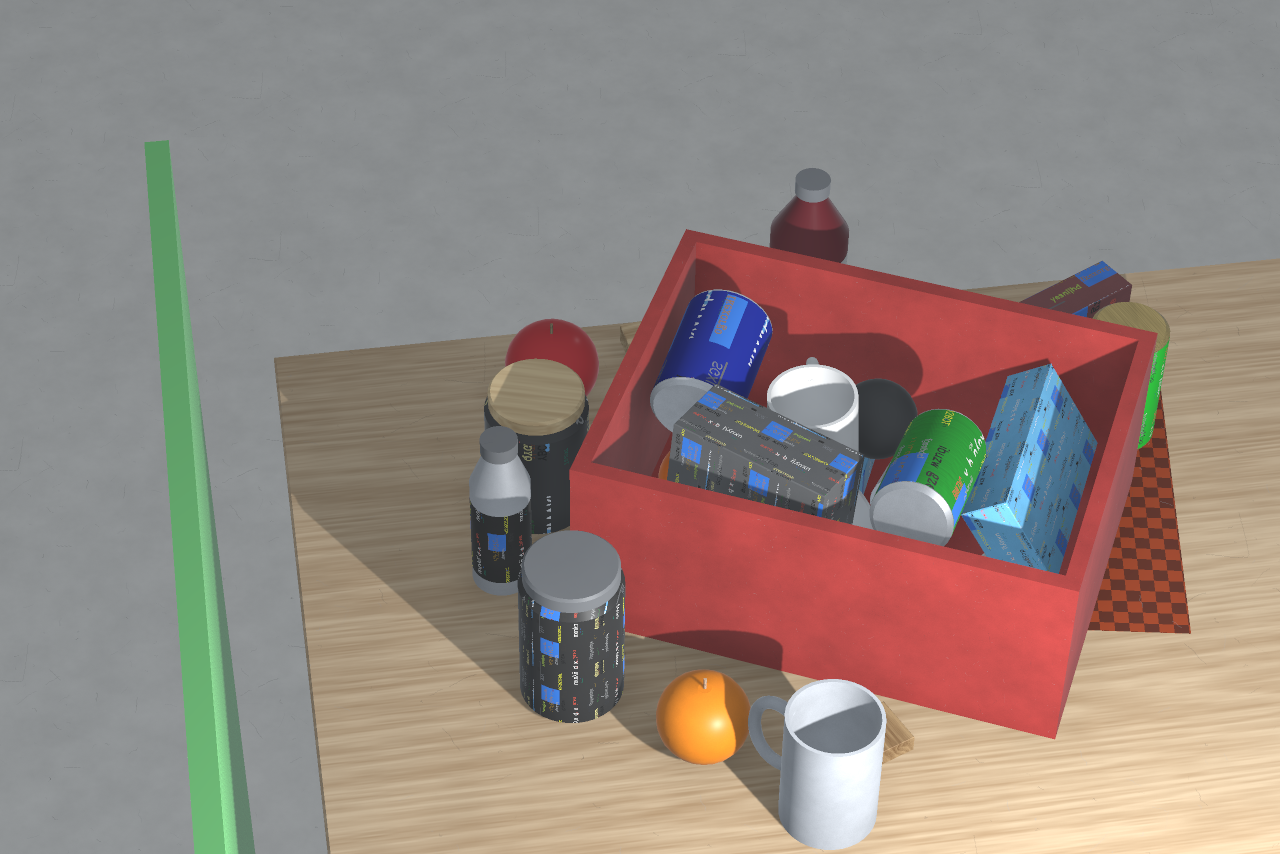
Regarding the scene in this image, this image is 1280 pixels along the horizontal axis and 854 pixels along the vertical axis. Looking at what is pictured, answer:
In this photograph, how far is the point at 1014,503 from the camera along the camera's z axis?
2405 mm

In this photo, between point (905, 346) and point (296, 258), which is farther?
point (296, 258)

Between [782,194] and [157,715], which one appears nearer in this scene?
[157,715]

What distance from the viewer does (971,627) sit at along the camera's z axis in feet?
7.737

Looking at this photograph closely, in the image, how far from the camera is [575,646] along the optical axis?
2.350 meters

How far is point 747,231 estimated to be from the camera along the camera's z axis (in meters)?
4.010

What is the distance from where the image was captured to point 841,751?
2363 millimetres

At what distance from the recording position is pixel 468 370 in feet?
8.883

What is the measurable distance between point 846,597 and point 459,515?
37.4 centimetres

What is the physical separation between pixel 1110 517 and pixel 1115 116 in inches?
71.91

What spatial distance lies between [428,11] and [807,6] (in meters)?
0.534

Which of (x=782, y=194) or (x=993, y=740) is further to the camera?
(x=782, y=194)

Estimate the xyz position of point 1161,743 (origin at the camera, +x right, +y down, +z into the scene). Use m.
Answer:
(0.407, 0.247, 2.413)

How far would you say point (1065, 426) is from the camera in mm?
2520

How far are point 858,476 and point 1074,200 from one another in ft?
5.686

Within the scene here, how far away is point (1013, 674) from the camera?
2379 mm

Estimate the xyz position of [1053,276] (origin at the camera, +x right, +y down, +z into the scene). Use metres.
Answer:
(0.529, -0.193, 3.954)
